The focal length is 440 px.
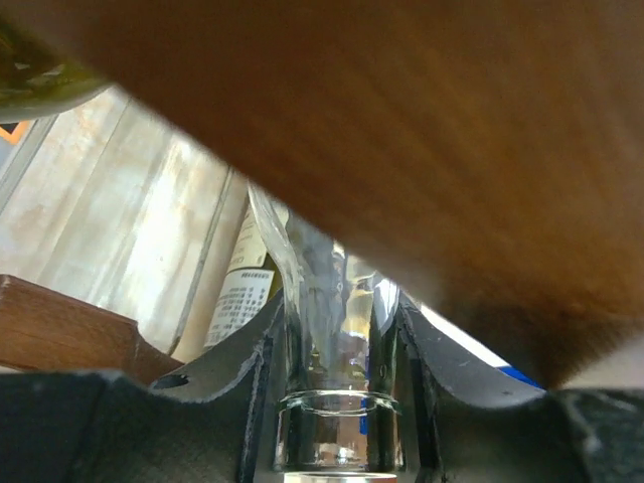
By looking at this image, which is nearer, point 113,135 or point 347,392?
point 347,392

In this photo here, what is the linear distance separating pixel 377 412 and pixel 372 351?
0.043 feet

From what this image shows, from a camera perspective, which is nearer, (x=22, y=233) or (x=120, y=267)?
(x=22, y=233)

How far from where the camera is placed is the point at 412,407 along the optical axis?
0.091 m

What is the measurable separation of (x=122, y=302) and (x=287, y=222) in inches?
7.01

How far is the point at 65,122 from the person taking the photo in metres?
0.241

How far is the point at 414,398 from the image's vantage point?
9.0 centimetres

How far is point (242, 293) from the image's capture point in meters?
0.255

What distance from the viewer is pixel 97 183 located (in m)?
0.248

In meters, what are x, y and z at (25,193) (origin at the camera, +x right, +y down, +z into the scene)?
(-0.148, -0.024, 0.222)

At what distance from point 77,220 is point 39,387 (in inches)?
9.14

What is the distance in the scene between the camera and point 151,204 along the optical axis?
0.272m

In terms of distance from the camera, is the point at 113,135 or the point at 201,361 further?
the point at 113,135

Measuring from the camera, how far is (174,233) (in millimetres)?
280

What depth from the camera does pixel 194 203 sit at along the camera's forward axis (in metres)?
0.294

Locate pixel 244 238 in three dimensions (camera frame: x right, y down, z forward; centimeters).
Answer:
(-5.1, -0.2, 28.6)

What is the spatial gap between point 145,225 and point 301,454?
0.210 meters
